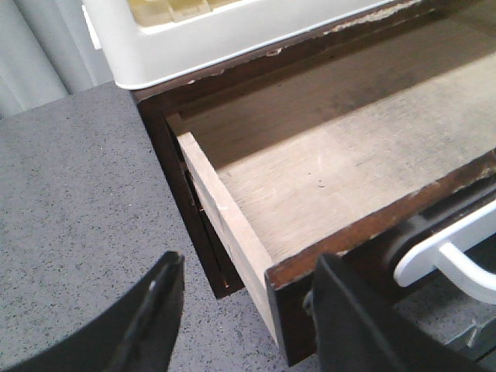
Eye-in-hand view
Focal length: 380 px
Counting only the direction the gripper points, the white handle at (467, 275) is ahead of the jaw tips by 0.032 metres.
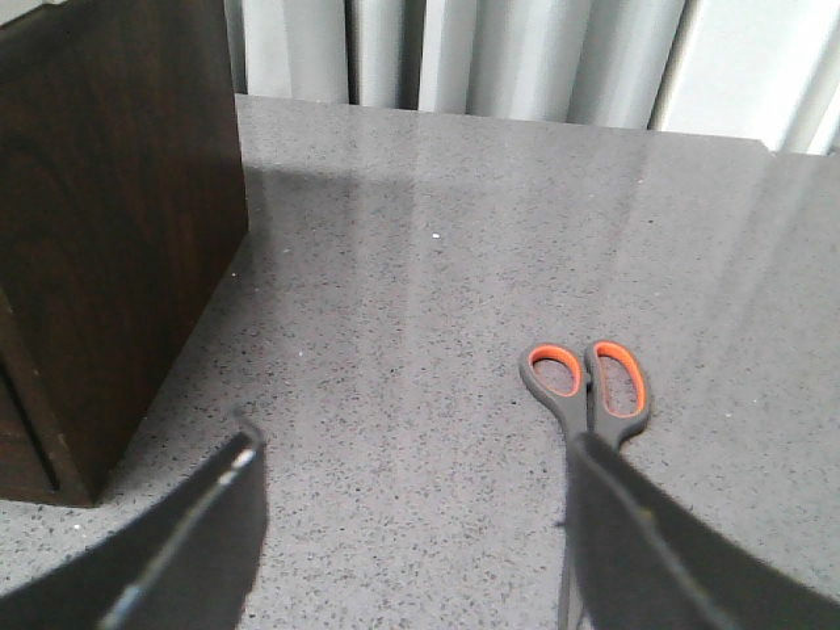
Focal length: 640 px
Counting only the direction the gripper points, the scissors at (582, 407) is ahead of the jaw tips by 0.223 metres.
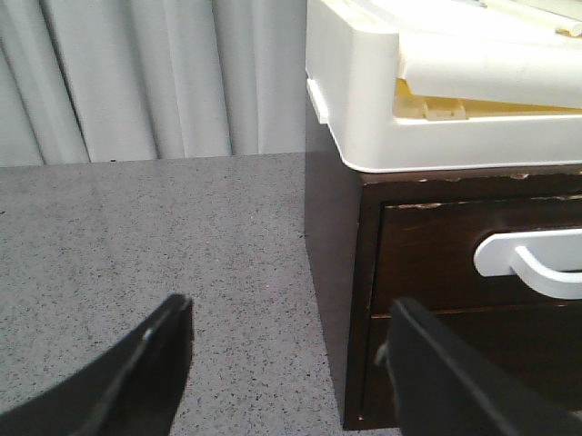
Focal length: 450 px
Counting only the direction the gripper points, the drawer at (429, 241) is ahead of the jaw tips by 0.133 metres.
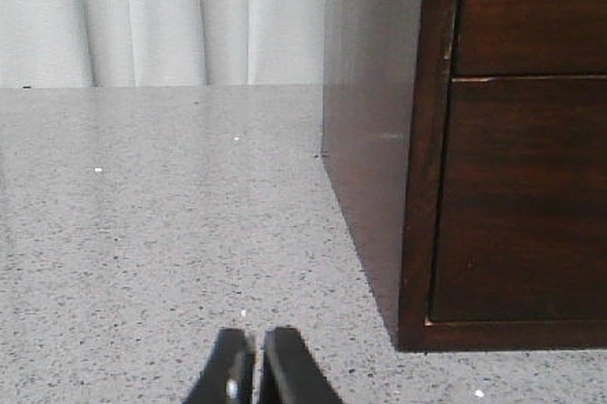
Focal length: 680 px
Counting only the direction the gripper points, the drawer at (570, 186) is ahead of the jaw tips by 0.141 metres.
